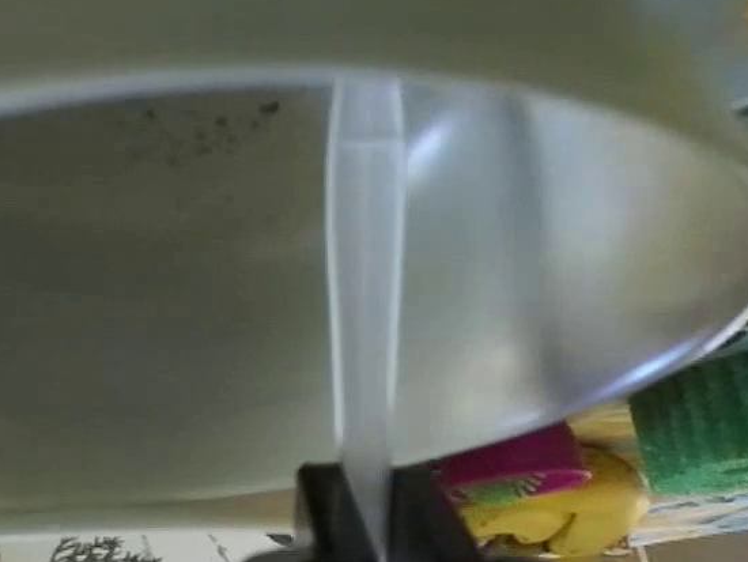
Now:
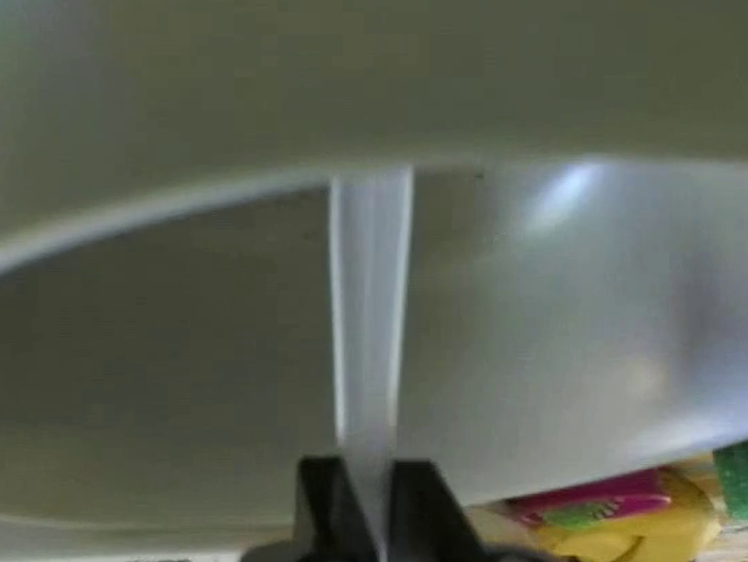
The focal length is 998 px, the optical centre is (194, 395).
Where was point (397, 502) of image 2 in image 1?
on the gripper
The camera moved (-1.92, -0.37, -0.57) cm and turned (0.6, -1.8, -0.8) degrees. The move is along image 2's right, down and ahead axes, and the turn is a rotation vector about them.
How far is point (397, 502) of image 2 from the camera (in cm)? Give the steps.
Same point in image 1: it moves with the camera, so can't triangulate
Estimated depth ≈ 15.3 cm
